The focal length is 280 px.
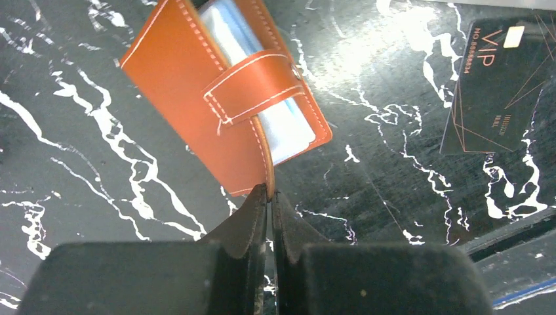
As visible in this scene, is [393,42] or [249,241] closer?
[249,241]

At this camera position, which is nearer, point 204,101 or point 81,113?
point 204,101

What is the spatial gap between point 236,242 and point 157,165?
0.142 meters

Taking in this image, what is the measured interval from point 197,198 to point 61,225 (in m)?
0.116

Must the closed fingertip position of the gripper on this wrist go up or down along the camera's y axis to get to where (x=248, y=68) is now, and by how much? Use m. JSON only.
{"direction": "up", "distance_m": 0.055}

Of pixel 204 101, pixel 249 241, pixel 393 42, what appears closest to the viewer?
pixel 249 241

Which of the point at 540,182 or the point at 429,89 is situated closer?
the point at 429,89

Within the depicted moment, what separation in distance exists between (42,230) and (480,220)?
354 millimetres

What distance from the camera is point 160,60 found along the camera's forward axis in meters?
0.137

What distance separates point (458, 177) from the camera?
0.206m

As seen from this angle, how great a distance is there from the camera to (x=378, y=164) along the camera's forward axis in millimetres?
200

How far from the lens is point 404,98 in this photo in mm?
177

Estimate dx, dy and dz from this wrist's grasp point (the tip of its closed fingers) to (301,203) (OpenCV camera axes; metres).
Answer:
(0.024, 0.015, 0.066)

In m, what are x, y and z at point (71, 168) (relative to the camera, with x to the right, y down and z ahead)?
(-0.143, 0.006, 0.199)

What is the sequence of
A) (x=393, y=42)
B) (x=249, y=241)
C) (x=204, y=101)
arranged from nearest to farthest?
(x=249, y=241)
(x=204, y=101)
(x=393, y=42)

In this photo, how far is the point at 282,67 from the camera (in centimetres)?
11.8

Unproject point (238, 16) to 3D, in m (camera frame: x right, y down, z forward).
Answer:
(-0.015, -0.064, 0.126)

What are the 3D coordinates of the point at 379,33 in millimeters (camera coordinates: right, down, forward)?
(60, -72, 159)

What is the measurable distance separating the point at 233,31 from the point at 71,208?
190 millimetres

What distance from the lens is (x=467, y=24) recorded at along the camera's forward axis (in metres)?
0.157

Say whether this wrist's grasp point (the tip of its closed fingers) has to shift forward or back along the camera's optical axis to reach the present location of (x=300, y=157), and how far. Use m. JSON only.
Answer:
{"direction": "forward", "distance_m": 0.047}

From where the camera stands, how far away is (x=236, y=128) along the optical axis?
0.437 feet

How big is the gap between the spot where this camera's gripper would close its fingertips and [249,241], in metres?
0.072

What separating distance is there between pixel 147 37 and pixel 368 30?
117 mm

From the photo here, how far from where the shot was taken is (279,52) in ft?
0.388

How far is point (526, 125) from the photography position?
0.611 ft

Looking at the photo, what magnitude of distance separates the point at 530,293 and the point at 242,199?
0.290 metres
